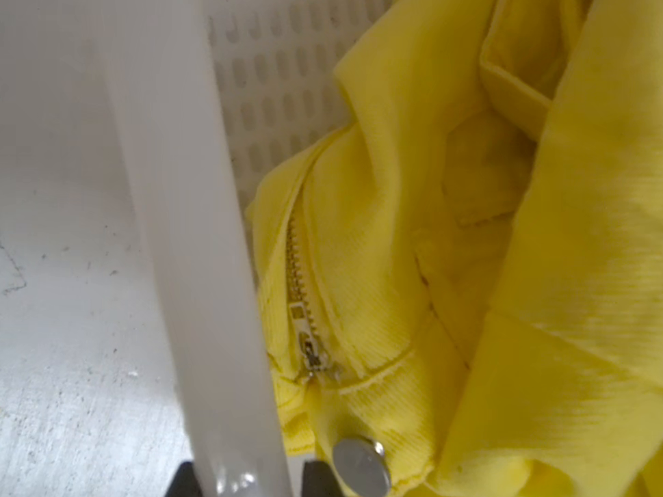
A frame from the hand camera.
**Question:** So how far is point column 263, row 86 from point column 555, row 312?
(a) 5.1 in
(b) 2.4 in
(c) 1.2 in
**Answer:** (a) 5.1 in

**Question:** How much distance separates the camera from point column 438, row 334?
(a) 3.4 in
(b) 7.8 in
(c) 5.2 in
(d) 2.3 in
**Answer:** (c) 5.2 in

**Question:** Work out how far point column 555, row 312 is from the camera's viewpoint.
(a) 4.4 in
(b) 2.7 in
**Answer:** (a) 4.4 in

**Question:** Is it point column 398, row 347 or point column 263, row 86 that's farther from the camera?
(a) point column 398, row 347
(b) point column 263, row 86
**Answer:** (b) point column 263, row 86

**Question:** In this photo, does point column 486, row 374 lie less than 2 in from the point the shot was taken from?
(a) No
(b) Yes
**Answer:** (a) No

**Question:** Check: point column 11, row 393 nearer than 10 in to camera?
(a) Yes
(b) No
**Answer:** (a) Yes

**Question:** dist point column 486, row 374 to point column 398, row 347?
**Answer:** 0.8 in.

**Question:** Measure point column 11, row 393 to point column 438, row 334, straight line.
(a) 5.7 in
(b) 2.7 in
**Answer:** (a) 5.7 in

